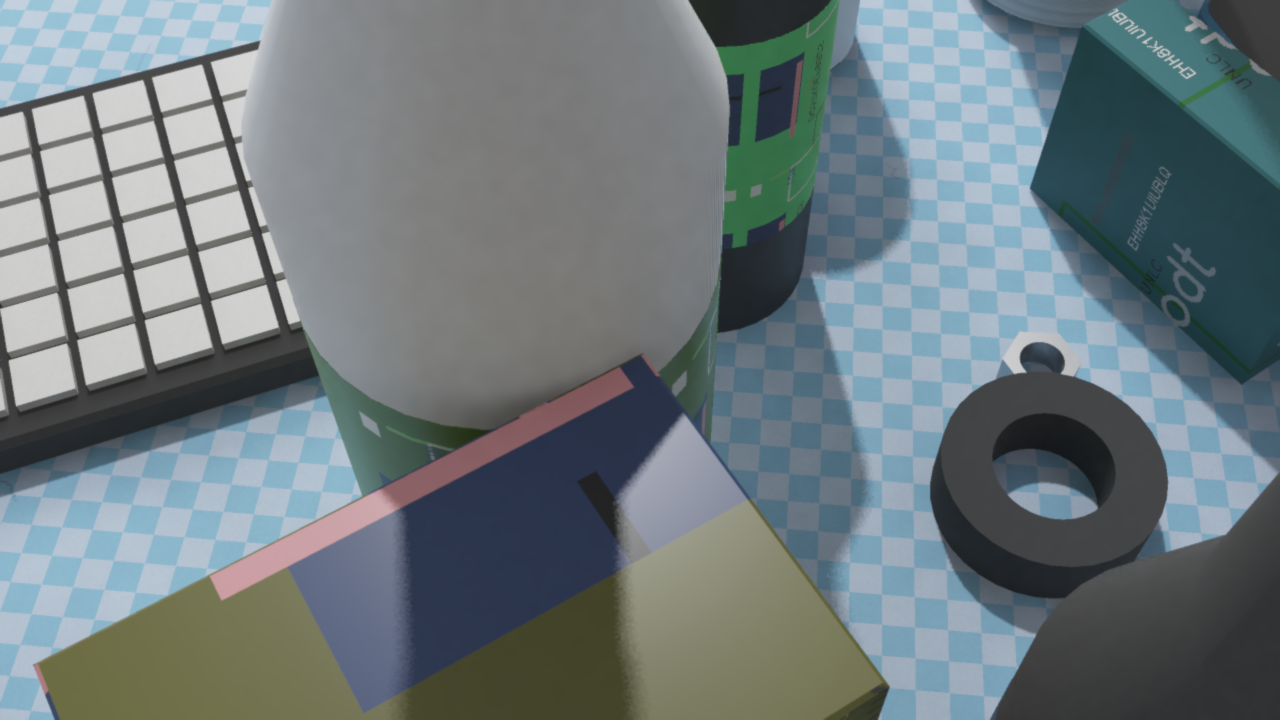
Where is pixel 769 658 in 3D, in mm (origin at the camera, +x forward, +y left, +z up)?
(202, -18, -41)

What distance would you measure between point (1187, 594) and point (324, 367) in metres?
0.141

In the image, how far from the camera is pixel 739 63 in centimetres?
33.8

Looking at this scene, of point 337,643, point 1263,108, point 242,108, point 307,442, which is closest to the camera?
point 337,643

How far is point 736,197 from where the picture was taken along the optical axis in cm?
37.8

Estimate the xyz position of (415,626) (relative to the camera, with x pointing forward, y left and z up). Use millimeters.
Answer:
(205, 32, -38)

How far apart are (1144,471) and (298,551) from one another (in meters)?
0.247

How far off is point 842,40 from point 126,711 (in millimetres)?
342

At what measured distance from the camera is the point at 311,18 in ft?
0.632

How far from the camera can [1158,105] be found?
390 mm

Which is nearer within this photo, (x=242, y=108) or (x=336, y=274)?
(x=336, y=274)

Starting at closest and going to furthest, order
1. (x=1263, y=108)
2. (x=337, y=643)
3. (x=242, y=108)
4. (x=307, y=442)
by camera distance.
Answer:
(x=337, y=643)
(x=1263, y=108)
(x=307, y=442)
(x=242, y=108)

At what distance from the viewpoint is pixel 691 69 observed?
0.696 ft

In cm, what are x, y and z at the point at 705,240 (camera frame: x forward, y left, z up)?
(23.0, -1.0, 1.9)

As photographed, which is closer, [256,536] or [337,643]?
[337,643]

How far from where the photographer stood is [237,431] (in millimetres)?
411

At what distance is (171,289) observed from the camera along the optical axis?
41.8 centimetres

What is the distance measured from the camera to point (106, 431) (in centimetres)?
40.4

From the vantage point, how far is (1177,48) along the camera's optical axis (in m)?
0.394

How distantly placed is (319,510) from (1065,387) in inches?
8.11

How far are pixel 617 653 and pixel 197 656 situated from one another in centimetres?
5.9

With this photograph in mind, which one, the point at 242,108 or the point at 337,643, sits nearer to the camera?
the point at 337,643

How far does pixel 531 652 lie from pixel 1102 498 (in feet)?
0.768
